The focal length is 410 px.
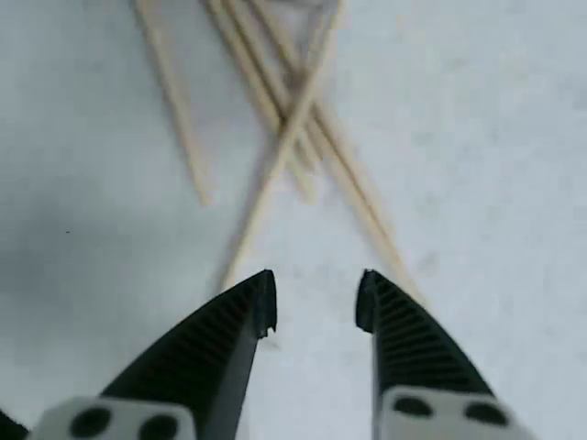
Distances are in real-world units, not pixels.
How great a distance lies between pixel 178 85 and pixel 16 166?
0.078 metres

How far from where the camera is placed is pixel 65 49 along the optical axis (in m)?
0.170

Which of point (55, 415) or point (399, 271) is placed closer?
point (55, 415)

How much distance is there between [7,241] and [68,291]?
34mm

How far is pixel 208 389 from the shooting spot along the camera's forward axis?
0.084 metres

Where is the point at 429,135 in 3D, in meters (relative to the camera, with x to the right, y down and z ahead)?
(0.056, -0.038, 0.186)

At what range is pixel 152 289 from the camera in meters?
0.191

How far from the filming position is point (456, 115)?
0.184 metres

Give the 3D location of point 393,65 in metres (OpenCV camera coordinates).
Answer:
(0.039, -0.067, 0.179)

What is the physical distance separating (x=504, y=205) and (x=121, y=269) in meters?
0.180

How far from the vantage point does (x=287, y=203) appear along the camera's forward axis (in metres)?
0.188

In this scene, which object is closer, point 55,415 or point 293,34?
point 55,415

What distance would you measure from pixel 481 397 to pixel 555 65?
16.6 cm

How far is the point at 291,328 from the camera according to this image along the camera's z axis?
0.665 ft

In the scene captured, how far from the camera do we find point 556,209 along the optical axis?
19.7 centimetres

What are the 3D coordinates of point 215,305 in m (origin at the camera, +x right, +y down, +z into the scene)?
(-0.023, 0.023, 0.110)

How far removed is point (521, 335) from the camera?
210 millimetres

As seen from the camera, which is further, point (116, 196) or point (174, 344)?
point (116, 196)

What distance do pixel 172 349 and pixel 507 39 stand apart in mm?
182

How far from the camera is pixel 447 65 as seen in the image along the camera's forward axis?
18.0 centimetres

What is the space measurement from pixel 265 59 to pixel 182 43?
3.5 cm
